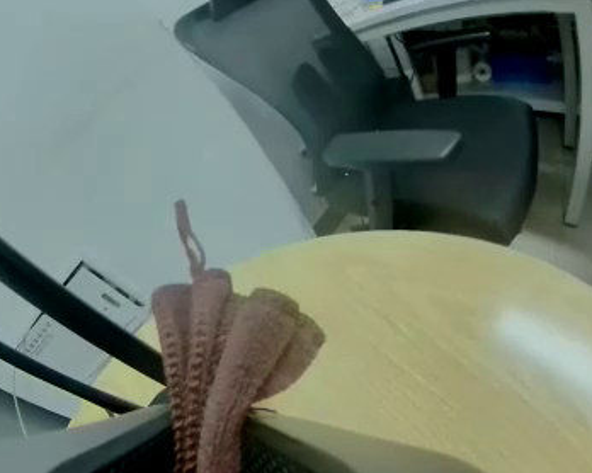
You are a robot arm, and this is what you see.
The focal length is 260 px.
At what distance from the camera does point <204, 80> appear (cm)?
approx. 52.9cm
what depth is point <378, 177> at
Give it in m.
approx. 0.487m
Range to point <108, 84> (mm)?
approx. 386mm
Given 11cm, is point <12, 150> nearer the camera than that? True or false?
false
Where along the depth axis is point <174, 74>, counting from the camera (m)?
approx. 0.478m
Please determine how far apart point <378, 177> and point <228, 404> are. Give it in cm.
approx. 47.5cm
